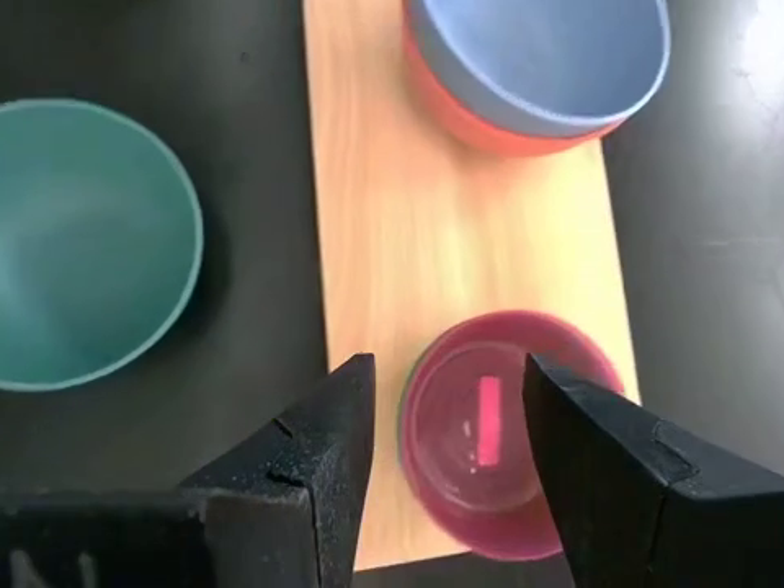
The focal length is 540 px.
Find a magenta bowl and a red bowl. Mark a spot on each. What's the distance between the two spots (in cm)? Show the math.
Magenta bowl: pixel (500, 428), depth ≈ 30.0 cm
Red bowl: pixel (464, 128), depth ≈ 29.2 cm
Difference across the image ≈ 16.8 cm
Depth difference = 30.0 - 29.2 = 0.8 cm
Total distance = √(difference across the image² + depth difference²) = √(16.8² + 0.8²) = 16.8 cm
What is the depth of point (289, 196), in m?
0.366
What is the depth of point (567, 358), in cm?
28.7
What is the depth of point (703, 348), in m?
0.404
